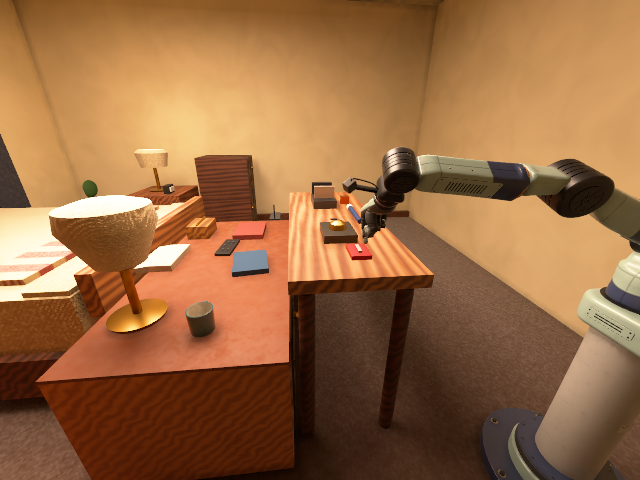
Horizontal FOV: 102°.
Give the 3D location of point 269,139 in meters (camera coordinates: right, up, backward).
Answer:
(-0.697, 1.388, -3.576)

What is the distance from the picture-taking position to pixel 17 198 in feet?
8.959

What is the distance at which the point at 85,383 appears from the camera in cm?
76.0

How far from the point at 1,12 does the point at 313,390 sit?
4.709 meters

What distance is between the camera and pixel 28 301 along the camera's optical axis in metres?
1.068

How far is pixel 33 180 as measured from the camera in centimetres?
295.6

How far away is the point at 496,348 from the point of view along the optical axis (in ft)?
5.261

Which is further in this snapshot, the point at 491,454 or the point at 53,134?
the point at 53,134

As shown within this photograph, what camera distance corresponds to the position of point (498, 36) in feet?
7.535

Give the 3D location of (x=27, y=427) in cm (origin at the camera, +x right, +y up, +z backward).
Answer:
(-130.6, -83.7, -115.6)

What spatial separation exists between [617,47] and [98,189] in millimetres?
5226

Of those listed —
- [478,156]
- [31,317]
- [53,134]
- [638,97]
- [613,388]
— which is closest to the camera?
[613,388]

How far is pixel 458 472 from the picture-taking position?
1.013 m

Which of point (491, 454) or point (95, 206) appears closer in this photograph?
point (95, 206)

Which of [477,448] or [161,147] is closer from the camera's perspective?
[477,448]

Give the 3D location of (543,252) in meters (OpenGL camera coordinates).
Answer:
(1.681, -0.094, -1.947)

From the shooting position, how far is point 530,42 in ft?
6.548

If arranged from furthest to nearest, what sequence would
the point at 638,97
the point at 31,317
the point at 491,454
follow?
1. the point at 638,97
2. the point at 31,317
3. the point at 491,454

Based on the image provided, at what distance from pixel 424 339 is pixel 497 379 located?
409 millimetres

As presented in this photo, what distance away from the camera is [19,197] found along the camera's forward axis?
2751 mm

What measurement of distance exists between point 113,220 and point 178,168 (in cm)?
328.0

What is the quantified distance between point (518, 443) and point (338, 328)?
3.317 feet

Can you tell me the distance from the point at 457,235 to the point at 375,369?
2118mm
